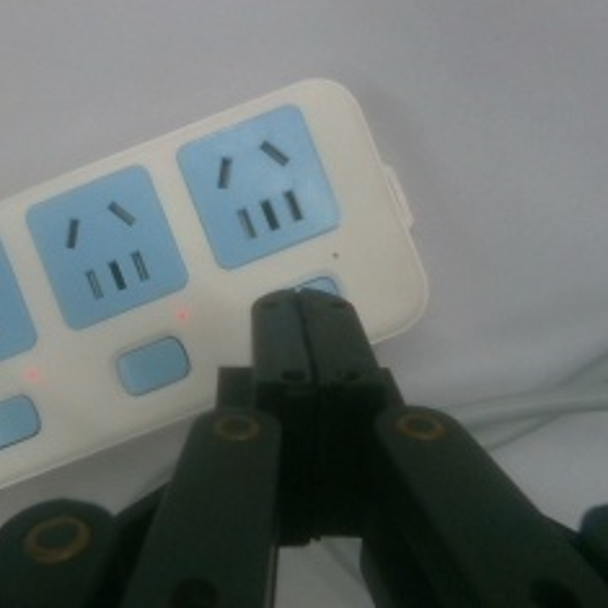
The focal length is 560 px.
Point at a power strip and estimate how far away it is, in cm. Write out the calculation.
Position in the image: (24, 337)
Opposite edges: (52, 179), (150, 427)
Size in pixels = sqrt((150 - 52)^2 + (427 - 179)^2) = 267 px
Physical size ≈ 6.9 cm
Depth = focal length * physical size / size in pixels = 560 * 6.9 / 267 = 14.5 cm
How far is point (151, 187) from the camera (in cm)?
14.3
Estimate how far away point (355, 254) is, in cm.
14.3
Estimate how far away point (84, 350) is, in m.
0.144
